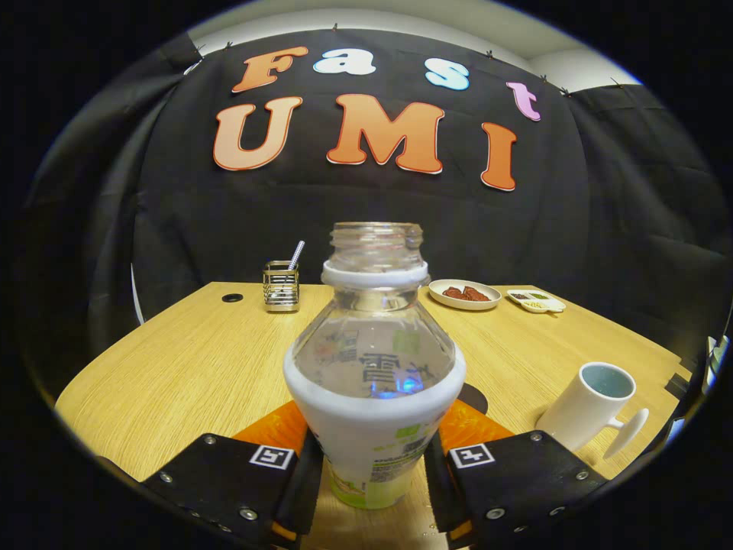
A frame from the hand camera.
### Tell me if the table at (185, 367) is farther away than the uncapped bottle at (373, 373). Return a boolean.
true

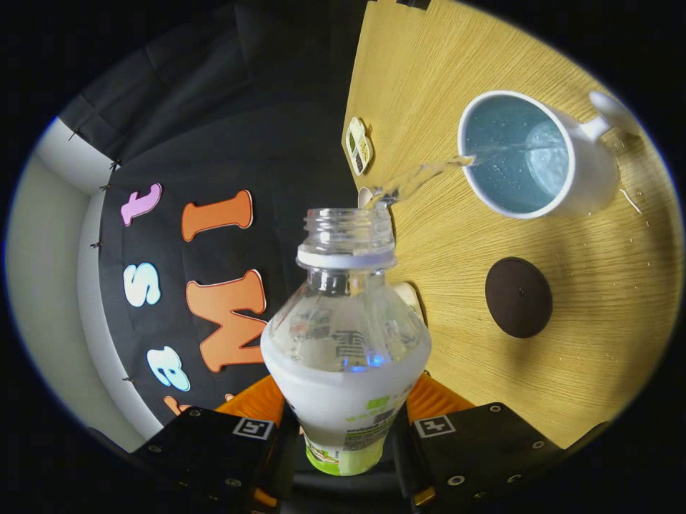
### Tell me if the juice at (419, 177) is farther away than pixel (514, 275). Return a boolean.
true

